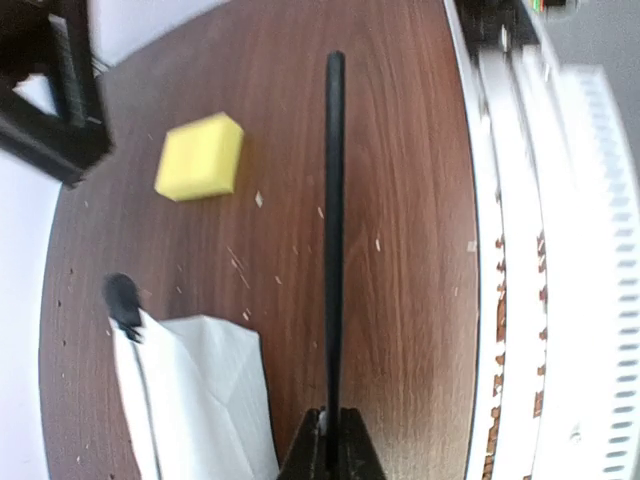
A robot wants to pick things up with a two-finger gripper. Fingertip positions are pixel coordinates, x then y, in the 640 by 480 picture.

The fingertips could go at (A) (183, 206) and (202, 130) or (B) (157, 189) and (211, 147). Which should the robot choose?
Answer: A

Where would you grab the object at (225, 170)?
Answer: [[220, 199], [234, 119]]

